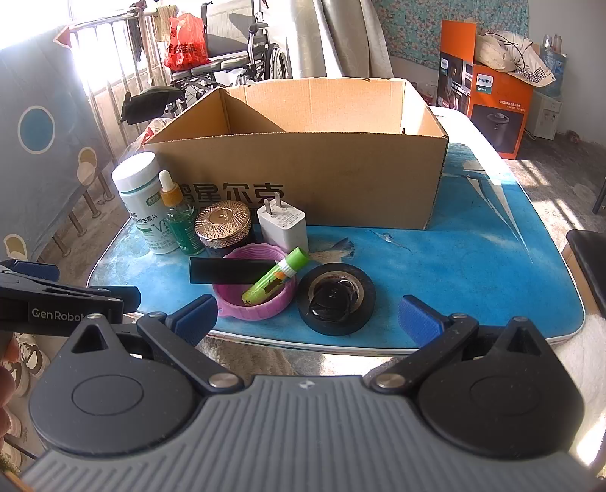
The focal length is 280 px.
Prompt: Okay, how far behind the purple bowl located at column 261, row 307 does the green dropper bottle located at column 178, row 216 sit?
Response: 45 mm.

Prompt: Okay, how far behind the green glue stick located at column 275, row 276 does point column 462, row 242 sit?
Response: 55 mm.

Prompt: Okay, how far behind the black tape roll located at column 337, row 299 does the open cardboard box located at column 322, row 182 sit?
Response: 45 mm.

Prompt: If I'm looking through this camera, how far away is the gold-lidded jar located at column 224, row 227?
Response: 265 mm.

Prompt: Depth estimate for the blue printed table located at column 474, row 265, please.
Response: 262 mm.

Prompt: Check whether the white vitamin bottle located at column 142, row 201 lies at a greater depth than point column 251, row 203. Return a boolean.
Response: False

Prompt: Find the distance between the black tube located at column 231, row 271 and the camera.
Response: 236 mm.

